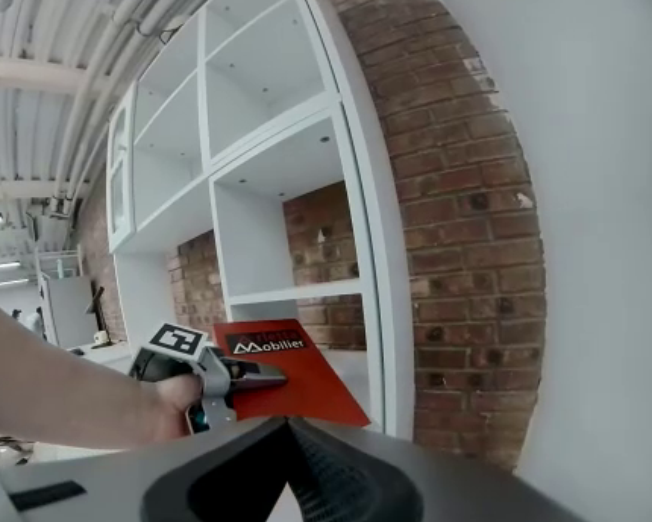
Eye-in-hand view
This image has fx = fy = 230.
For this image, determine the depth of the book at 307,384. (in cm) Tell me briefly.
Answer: Roughly 29.8 cm from the viewpoint.
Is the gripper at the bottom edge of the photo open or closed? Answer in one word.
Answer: Closed
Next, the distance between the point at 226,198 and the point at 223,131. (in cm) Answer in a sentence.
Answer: It's about 16.5 cm.
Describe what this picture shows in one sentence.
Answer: A person's hand is using a hand-held gripper to hold a red book or folder in front of white shelves against a brick wall.
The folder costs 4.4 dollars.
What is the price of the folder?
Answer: 4.4 dollars
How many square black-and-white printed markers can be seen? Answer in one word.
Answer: One
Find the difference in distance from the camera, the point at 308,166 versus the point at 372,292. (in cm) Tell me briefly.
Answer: Roughly 16.0 cm farther from the camera.
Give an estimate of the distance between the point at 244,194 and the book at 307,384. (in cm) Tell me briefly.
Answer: Around 40.1 cm, point to point.
